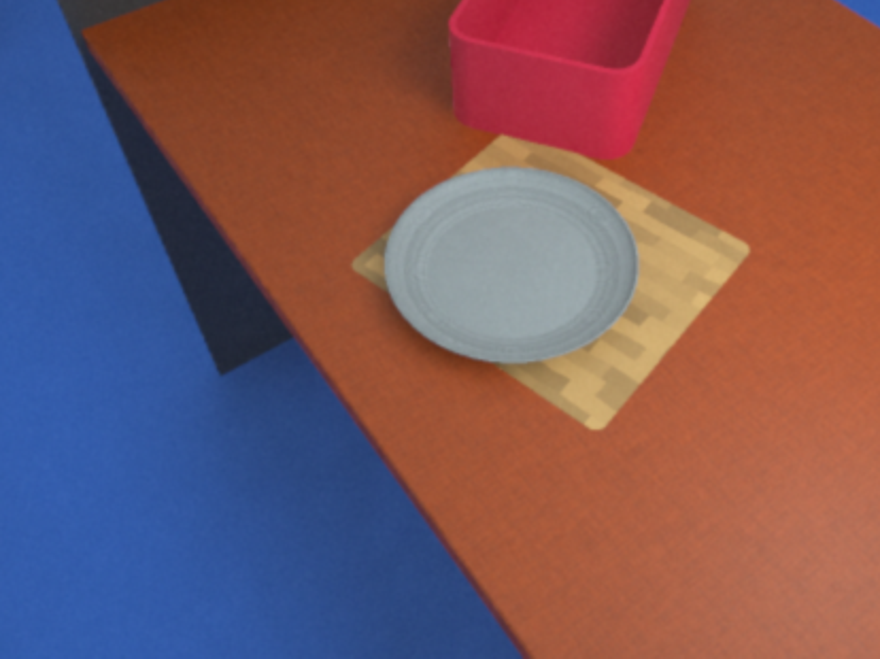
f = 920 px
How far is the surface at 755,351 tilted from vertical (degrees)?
90 deg

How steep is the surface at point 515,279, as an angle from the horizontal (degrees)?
0 deg

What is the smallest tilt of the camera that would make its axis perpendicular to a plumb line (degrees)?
54 deg

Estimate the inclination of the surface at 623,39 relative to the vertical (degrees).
90 deg

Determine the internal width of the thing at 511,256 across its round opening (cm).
24.5 cm

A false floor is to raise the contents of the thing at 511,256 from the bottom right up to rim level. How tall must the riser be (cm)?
1.9 cm

